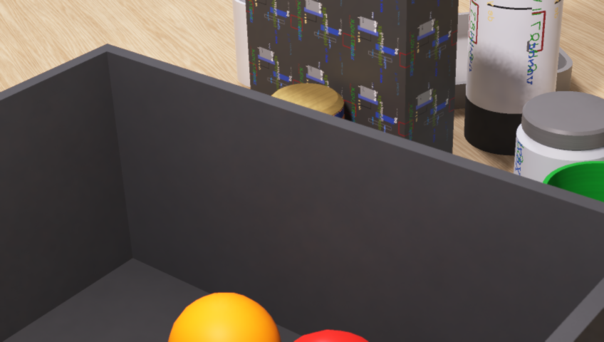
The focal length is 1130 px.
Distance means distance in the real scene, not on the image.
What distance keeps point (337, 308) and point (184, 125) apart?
0.155 metres

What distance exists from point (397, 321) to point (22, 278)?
10.03 inches

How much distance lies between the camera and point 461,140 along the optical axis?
992 mm

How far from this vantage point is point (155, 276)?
82.0 cm

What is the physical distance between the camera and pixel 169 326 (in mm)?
767

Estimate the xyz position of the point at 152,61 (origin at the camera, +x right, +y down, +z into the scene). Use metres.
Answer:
(-0.098, -0.072, 0.742)

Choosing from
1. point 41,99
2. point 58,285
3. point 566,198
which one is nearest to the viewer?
point 566,198

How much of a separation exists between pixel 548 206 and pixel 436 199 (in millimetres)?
69

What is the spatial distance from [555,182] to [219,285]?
0.241m

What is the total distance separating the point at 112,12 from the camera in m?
1.281

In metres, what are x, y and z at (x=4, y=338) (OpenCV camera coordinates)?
(-0.200, 0.113, 0.760)

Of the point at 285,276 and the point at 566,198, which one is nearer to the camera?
the point at 566,198

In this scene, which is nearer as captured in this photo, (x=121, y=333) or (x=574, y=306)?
(x=574, y=306)

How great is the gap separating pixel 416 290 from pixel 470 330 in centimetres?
4.0

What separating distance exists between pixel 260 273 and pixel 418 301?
0.128 metres

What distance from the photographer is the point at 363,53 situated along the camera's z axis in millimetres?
757

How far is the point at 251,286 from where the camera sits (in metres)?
0.766

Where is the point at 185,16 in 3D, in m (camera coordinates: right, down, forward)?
(-0.130, -0.173, 1.264)

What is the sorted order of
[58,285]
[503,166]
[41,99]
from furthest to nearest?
[503,166] > [58,285] > [41,99]

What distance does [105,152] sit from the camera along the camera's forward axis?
0.786m

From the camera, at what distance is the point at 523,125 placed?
804 mm

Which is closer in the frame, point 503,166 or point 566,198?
point 566,198

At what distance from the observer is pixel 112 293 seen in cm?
80.3
